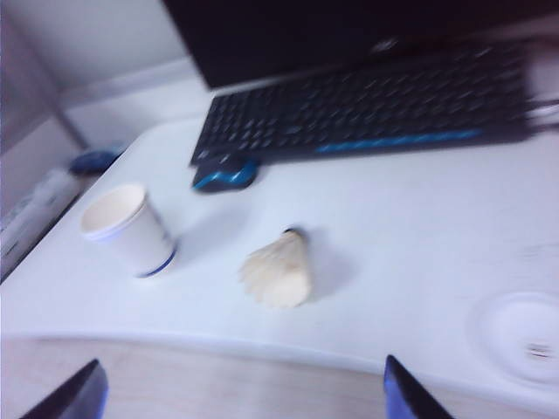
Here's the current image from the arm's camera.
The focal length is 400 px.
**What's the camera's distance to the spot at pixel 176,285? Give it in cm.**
42 centimeters

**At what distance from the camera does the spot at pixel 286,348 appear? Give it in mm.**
319 millimeters

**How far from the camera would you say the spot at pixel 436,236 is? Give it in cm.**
35 centimeters

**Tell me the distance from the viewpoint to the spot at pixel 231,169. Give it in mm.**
505 millimeters

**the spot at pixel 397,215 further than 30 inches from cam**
no

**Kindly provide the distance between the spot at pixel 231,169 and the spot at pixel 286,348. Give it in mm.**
256 millimeters

